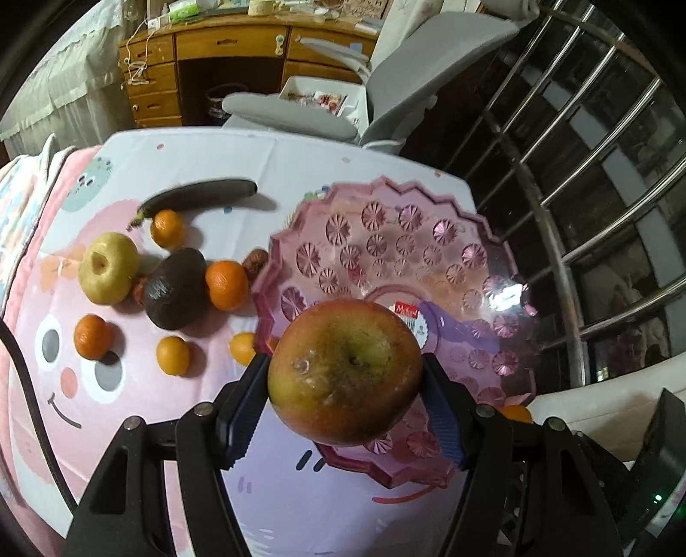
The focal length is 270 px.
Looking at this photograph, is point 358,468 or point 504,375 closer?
point 358,468

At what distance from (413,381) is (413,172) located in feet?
1.198

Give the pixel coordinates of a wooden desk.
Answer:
[231, 46]

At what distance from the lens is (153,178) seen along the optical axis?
10.81 inches

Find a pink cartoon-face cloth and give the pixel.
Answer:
(98,385)

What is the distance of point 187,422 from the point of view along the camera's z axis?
5.9 cm

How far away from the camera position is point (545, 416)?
18.0 centimetres

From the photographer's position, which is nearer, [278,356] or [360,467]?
[278,356]

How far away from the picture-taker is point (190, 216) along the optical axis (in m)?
0.264

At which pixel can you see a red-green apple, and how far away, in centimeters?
(345, 373), 8.3 centimeters

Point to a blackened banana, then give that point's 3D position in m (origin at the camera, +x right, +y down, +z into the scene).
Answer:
(201, 193), at (-0.154, -0.095, 0.250)

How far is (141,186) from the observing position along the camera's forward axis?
0.265 m

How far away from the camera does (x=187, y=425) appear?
5.8 centimetres

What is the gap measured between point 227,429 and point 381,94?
0.686 m

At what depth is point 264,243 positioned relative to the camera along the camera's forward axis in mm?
271

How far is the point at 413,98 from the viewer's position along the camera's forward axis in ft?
1.214

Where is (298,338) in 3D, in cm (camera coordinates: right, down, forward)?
(-1.6, 2.1, 9.1)

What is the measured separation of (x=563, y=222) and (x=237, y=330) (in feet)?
1.620

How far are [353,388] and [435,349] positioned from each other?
0.204 metres

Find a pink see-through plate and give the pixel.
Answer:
(450,274)

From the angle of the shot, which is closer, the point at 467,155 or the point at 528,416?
the point at 528,416

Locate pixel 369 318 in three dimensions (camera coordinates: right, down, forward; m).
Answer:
(0.010, 0.015, 0.098)

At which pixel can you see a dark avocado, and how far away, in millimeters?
[175,288], 182 millimeters
